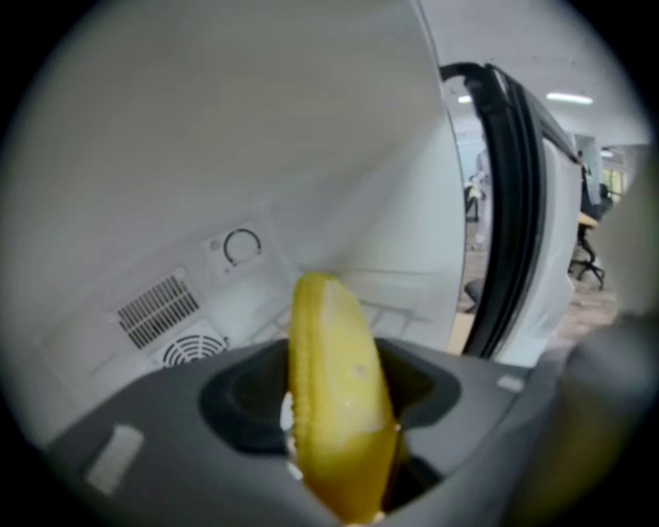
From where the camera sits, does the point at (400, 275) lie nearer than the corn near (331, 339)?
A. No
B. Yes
A
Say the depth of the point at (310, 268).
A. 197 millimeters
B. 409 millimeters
A
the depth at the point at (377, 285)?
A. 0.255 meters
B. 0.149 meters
B
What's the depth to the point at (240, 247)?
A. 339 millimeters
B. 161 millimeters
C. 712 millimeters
B
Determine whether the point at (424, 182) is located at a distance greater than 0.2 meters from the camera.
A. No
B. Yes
A
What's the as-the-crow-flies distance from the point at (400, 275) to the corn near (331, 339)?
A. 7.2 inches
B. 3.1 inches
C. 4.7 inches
B
